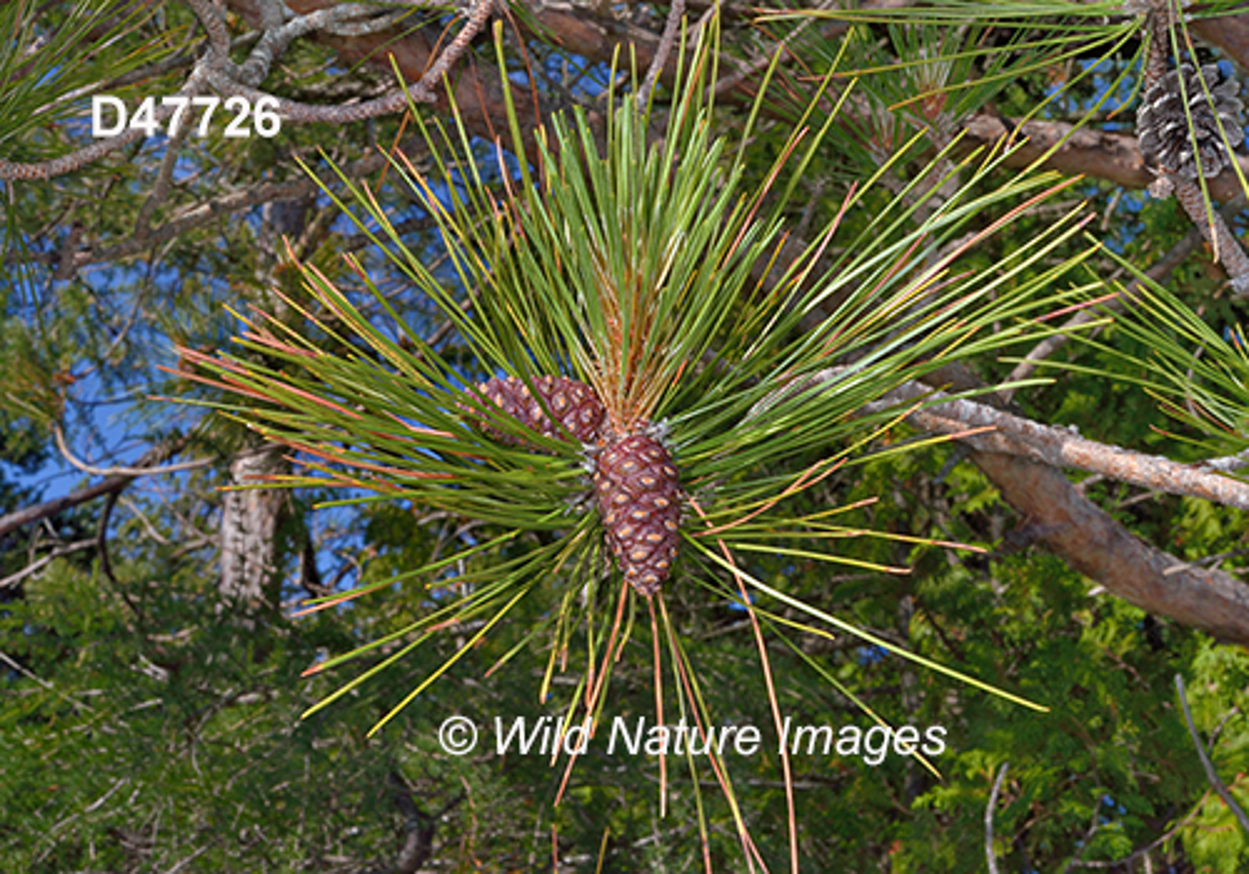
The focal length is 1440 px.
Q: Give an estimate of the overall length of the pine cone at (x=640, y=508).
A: Approx. 4.6 cm
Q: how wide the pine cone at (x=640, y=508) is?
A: Approx. 2.2 cm
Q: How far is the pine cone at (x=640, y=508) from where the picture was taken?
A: Approx. 41.0 cm
